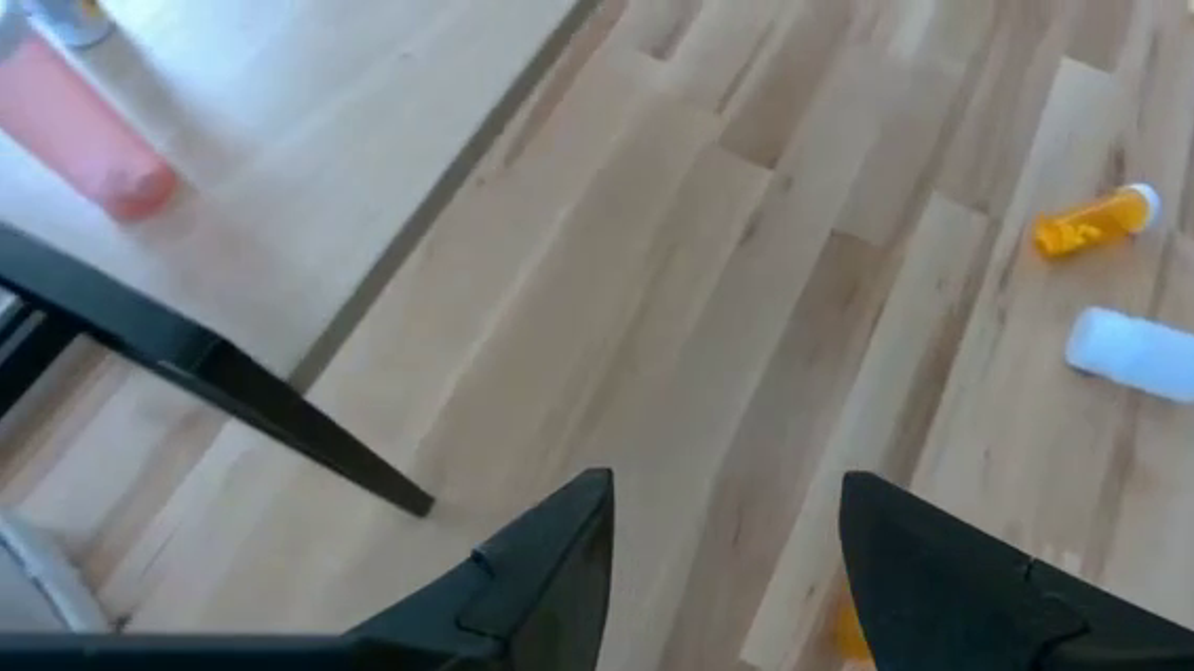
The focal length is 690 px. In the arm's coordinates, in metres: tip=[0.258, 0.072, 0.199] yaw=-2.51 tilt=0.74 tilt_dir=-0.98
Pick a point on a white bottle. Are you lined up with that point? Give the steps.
White bottle: pixel (1159, 359)
Spot straight below the gripper: (681, 608)
Error right in the image ≈ 0.237 m
Error up in the image ≈ 0.117 m
Image right, in the arm's axes = (cos(yaw), sin(yaw)) = (cos(-2.51), sin(-2.51)) = (-0.807, -0.590)
Image up, in the arm's axes = (-sin(yaw), cos(yaw)) = (0.590, -0.807)
Move = error right × image right + error up × image up = 0.237 × (-0.807, -0.590) + 0.117 × (0.590, -0.807) = (-0.122, -0.234) m
New position = tip + move = (0.258, 0.072) + (-0.122, -0.234) = (0.136, -0.162) m
Length of the move = √((-0.122)² + (-0.234)²) = 0.264 m
Lined up (within 0.02 m)? 0.264 ≥ 0.02, so no
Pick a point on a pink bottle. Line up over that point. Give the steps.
Pink bottle: pixel (55, 117)
Spot straight below the gripper: (681, 608)
Error right in the image ≈ -0.164 m
Error up in the image ≈ 0.103 m
Image right, in the arm's axes = (cos(yaw), sin(yaw)) = (cos(-2.51), sin(-2.51)) = (-0.807, -0.590)
Image up, in the arm's axes = (-sin(yaw), cos(yaw)) = (0.590, -0.807)
Move = error right × image right + error up × image up = -0.164 × (-0.807, -0.590) + 0.103 × (0.590, -0.807) = (0.193, 0.014) m
New position = tip + move = (0.258, 0.072) + (0.193, 0.014) = (0.451, 0.086) m
Length of the move = √(0.193² + 0.014²) = 0.194 m
Lined up to begin with (within 0.02 m)? 0.194 ≥ 0.02, so no
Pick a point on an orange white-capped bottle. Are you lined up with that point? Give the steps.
Orange white-capped bottle: pixel (1117, 218)
Spot straight below the gripper: (681, 608)
Error right in the image ≈ 0.243 m
Error up in the image ≈ 0.207 m
Image right, in the arm's axes = (cos(yaw), sin(yaw)) = (cos(-2.51), sin(-2.51)) = (-0.807, -0.590)
Image up, in the arm's axes = (-sin(yaw), cos(yaw)) = (0.590, -0.807)
Move = error right × image right + error up × image up = 0.243 × (-0.807, -0.590) + 0.207 × (0.590, -0.807) = (-0.074, -0.310) m
New position = tip + move = (0.258, 0.072) + (-0.074, -0.310) = (0.184, -0.238) m
Length of the move = √((-0.074)² + (-0.310)²) = 0.319 m
Lined up (within 0.02 m)? 0.319 ≥ 0.02, so no
